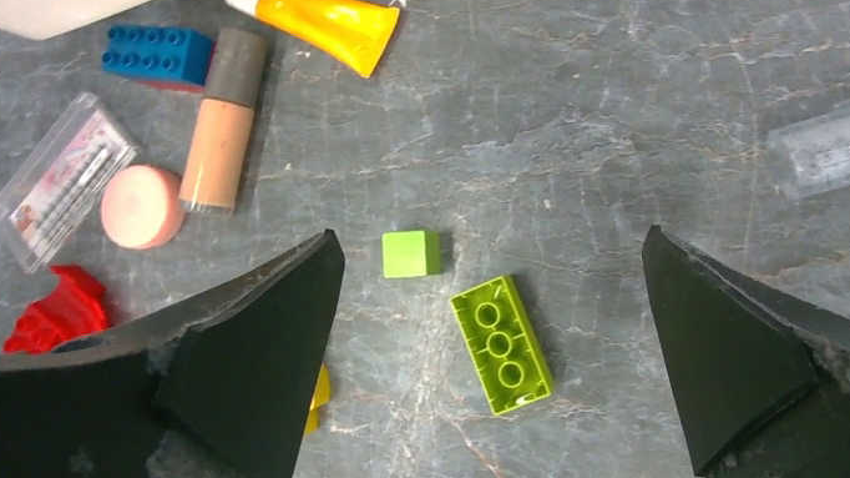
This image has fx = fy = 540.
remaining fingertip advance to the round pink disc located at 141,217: 11.9 cm.
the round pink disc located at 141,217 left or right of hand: Left.
